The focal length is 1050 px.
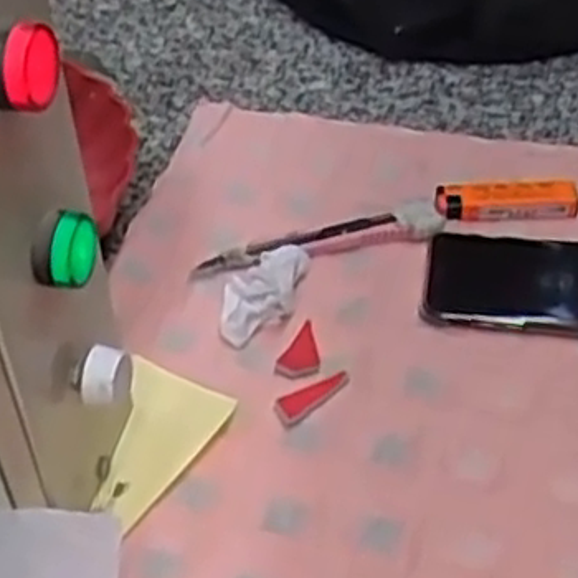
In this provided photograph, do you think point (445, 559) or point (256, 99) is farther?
point (256, 99)

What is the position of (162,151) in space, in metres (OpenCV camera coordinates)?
(-0.081, -0.089, 0.678)

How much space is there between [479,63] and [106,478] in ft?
1.337

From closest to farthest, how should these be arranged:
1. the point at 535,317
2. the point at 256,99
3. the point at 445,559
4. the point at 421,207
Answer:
the point at 445,559, the point at 535,317, the point at 421,207, the point at 256,99

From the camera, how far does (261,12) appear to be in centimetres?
80.0

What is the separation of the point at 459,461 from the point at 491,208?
0.587ft

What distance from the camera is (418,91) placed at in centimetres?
71.2

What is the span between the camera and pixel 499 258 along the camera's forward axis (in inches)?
22.86

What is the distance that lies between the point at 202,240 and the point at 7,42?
0.298 m

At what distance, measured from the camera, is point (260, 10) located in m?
0.802

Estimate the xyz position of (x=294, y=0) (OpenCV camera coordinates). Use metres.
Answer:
(0.004, -0.216, 0.784)

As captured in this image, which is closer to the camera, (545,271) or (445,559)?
(445,559)

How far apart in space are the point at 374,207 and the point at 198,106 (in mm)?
152

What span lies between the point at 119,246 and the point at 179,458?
16.1cm

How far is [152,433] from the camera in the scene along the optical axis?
502 millimetres

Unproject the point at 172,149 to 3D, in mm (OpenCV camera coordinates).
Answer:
(-75, -90, 680)

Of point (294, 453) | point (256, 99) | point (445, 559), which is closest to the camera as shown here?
point (445, 559)

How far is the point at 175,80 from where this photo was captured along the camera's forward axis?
2.423 feet

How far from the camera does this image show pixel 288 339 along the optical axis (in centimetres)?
54.6

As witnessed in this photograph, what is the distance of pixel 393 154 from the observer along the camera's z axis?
2.189 ft

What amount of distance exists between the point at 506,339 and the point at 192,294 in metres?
0.168

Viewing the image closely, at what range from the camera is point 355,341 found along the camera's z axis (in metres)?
0.540

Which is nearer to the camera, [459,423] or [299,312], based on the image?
[459,423]
